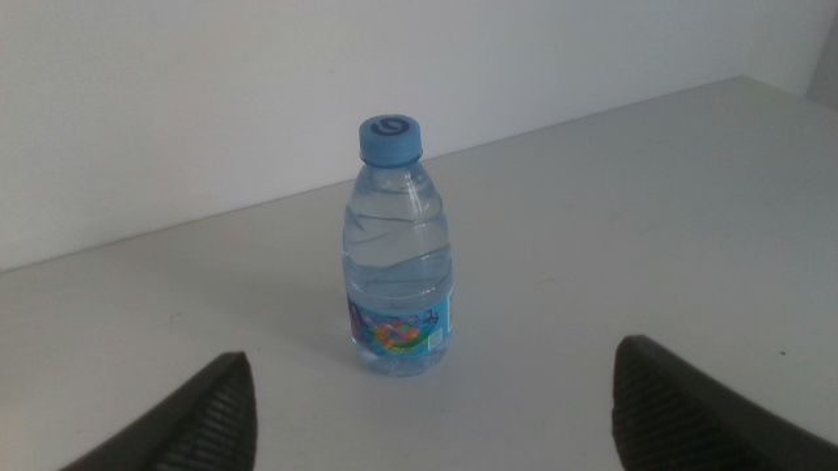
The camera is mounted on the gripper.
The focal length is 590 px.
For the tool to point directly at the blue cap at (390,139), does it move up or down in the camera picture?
Up
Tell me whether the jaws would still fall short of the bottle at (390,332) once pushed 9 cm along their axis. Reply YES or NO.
YES
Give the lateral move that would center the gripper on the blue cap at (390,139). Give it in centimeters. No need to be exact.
2 cm to the left
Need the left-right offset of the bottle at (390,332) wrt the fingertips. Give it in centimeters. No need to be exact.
2 cm to the left
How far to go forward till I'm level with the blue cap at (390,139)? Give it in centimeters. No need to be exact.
19 cm
